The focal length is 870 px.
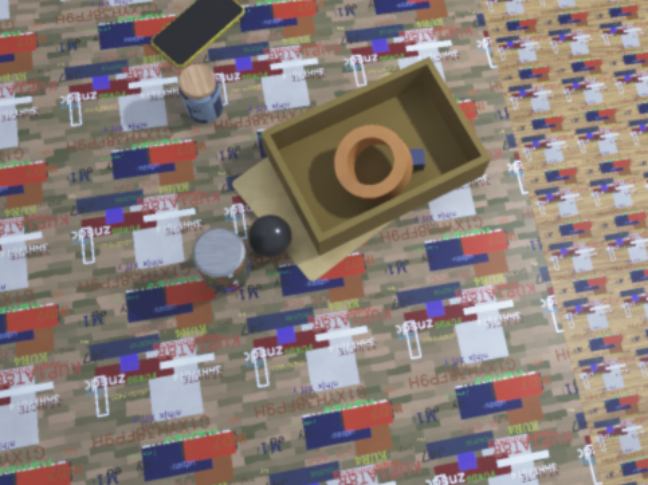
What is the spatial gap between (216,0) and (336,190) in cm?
39.8

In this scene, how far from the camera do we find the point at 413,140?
143.0 centimetres

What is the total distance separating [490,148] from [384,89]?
0.203m

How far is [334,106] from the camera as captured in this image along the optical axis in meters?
1.372

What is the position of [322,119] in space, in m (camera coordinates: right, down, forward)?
(-0.002, -0.197, 1.398)

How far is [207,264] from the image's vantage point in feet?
4.139

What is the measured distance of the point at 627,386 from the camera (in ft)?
6.955

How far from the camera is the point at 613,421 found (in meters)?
2.096

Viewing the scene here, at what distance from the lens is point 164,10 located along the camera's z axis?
1503 millimetres

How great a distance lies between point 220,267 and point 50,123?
0.412 metres

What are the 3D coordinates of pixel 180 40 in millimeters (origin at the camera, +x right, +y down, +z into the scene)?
(-239, -338, 1477)

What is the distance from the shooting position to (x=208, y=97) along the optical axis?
4.476 feet

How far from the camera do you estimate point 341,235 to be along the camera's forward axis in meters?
1.328

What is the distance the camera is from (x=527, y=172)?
2282 mm

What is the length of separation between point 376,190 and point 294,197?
126mm

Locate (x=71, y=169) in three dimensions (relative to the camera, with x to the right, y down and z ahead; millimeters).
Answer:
(-397, -116, 1421)
